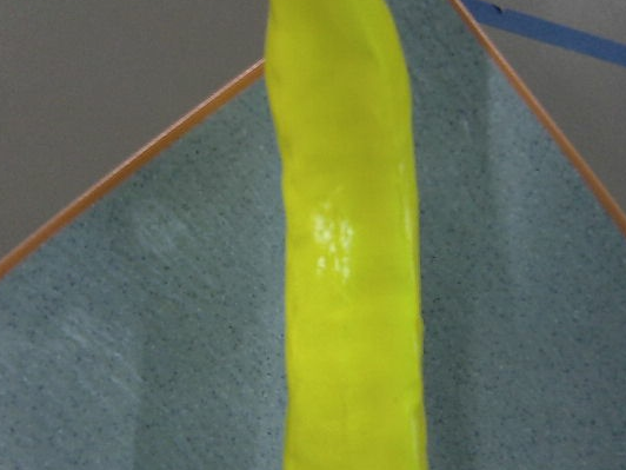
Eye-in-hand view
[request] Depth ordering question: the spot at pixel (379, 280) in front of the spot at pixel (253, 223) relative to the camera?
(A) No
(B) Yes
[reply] (B) Yes
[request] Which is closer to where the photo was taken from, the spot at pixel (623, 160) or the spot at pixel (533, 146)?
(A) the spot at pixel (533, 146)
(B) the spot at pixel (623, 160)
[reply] (A) the spot at pixel (533, 146)
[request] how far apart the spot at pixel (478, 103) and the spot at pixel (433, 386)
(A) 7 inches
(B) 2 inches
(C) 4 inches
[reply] (C) 4 inches
